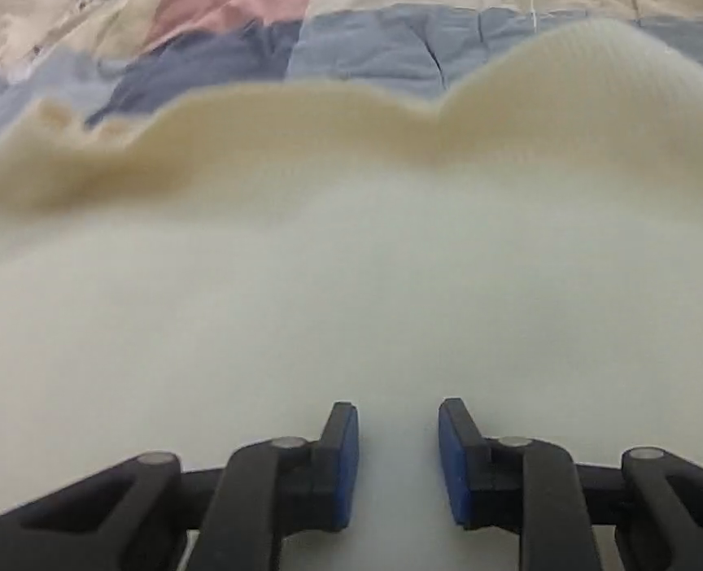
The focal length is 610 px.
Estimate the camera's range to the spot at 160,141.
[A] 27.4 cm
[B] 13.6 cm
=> [A]
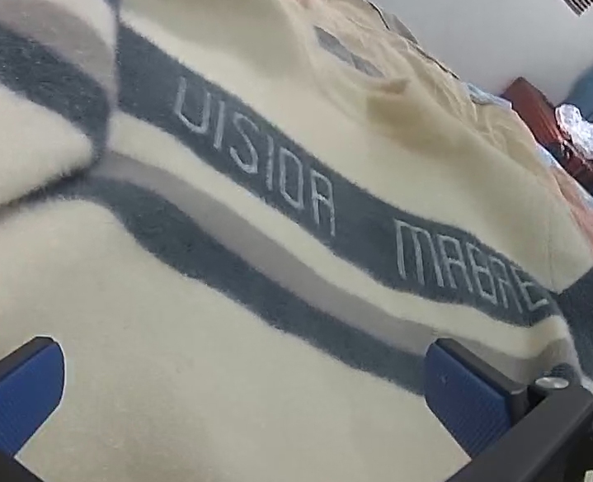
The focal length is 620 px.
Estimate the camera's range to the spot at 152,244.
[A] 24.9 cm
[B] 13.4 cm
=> [A]
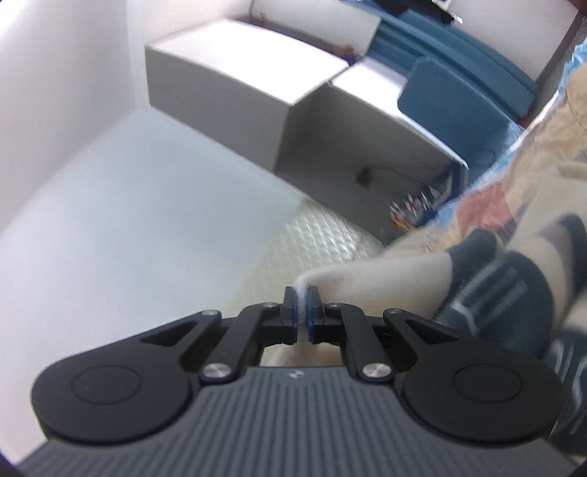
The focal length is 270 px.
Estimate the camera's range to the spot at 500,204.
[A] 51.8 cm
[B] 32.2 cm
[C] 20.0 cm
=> [A]
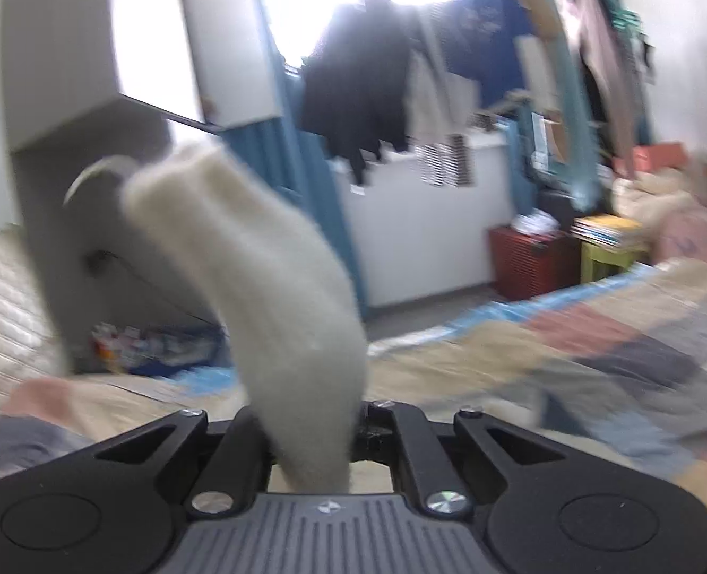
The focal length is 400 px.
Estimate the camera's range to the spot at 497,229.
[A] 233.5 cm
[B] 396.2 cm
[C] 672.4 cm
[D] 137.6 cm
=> [A]
